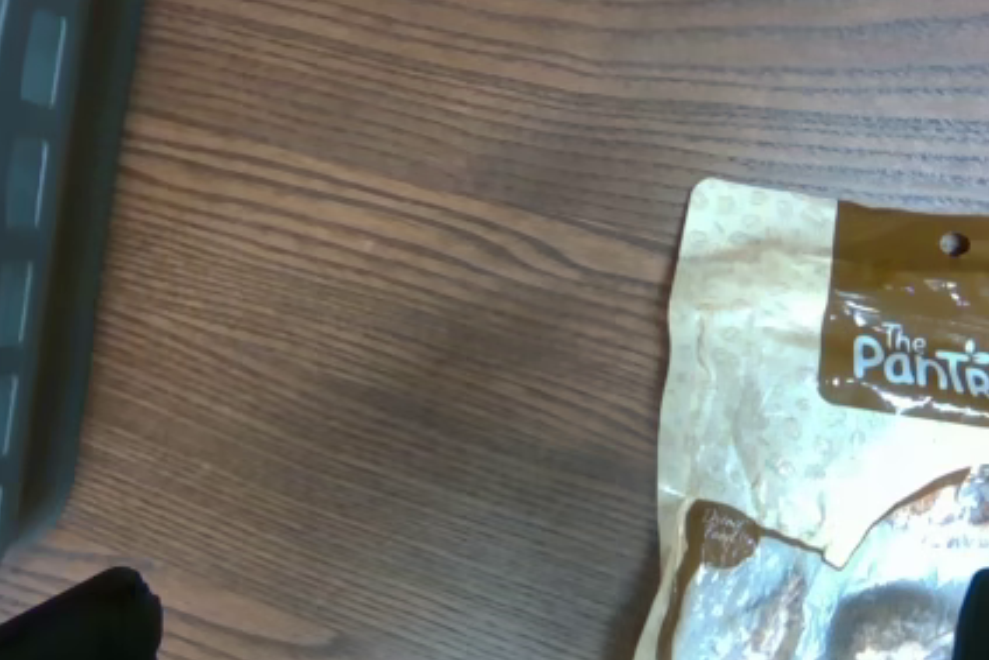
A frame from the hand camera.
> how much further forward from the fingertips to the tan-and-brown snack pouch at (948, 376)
~4.5 in
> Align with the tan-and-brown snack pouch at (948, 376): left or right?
right
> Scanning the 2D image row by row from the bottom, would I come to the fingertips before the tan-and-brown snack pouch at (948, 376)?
yes
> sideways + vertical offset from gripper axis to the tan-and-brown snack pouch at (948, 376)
4.4 in right and 1.1 in down
